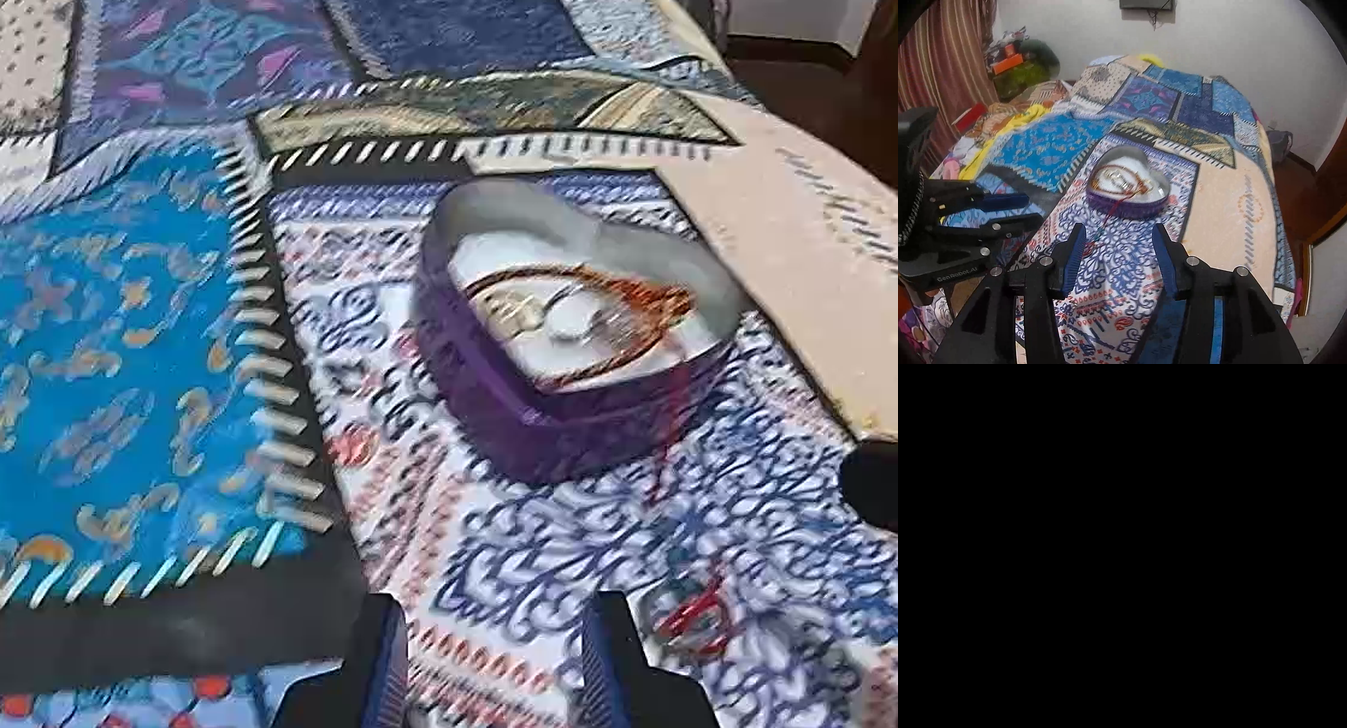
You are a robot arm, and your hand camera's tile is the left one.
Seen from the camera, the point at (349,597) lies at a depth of 17.6 centimeters.
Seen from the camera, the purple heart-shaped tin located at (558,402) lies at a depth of 17.5 centimeters.
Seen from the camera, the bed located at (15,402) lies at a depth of 20.4 centimeters.
